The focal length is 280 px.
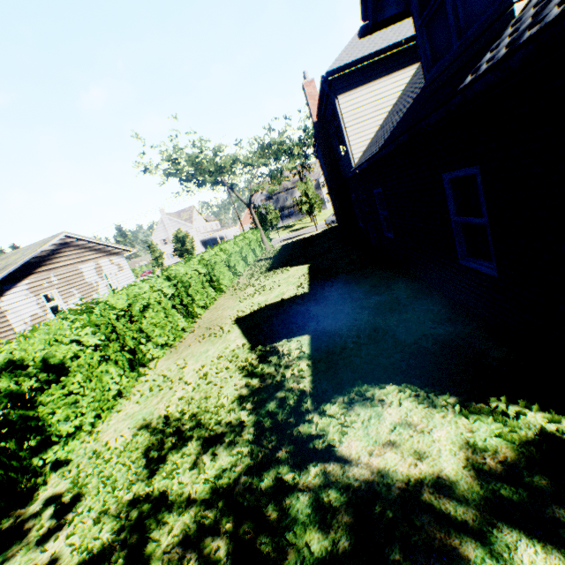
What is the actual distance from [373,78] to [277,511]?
500 inches

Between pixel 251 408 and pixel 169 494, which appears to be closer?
pixel 169 494

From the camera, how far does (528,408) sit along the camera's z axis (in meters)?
2.91

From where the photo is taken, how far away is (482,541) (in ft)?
6.43

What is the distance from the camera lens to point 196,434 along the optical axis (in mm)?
4742

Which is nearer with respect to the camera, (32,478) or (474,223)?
(474,223)

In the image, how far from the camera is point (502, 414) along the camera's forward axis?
2855 mm

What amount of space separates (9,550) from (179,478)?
240 centimetres

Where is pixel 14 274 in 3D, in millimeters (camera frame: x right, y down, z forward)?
(-13989, -392, 14750)

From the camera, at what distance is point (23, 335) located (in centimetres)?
687

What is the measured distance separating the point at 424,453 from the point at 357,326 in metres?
3.65

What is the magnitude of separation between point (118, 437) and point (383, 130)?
10.2 metres

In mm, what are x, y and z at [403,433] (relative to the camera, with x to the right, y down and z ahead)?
(1360, 1686, 3164)

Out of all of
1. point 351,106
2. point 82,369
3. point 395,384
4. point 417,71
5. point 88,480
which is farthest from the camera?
point 351,106

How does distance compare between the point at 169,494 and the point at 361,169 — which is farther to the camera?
the point at 361,169

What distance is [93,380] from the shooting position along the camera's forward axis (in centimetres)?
672

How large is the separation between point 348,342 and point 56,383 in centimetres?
598

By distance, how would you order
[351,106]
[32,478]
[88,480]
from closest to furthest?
1. [88,480]
2. [32,478]
3. [351,106]

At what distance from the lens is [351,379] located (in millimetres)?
4574

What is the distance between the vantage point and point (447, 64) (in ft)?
13.3

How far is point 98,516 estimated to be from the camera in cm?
370

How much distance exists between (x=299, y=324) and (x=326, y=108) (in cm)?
1114

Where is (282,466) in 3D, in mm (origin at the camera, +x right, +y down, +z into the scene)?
(-5, 2186, 3355)
